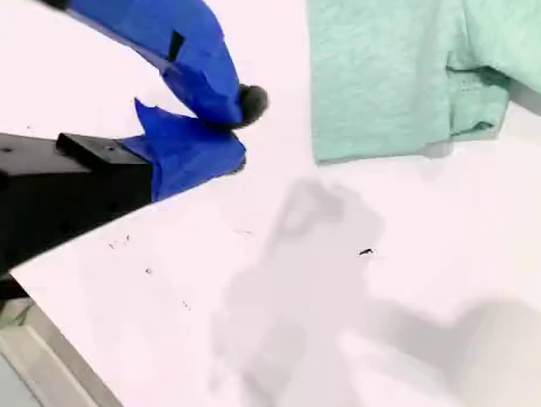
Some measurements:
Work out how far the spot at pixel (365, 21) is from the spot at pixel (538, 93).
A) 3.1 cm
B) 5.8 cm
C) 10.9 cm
B)
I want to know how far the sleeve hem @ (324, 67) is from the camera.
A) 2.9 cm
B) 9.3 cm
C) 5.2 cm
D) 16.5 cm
D)
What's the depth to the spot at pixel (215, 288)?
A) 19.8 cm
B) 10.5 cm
A)
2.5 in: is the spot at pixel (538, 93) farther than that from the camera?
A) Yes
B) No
A)
